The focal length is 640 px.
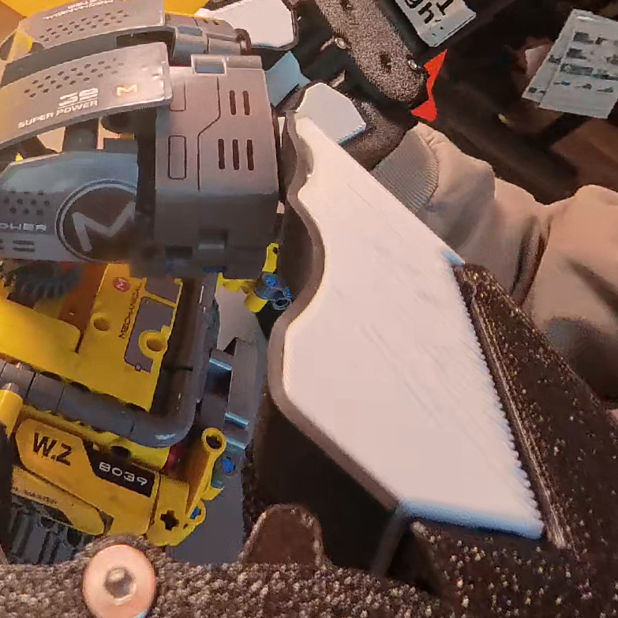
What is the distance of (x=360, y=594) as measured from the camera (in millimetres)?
60

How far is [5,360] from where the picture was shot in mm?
157

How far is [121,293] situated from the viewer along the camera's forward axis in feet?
0.58

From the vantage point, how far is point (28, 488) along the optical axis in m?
0.16

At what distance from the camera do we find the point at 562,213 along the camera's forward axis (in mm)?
518

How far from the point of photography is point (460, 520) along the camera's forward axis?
0.07 m

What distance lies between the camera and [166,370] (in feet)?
0.59
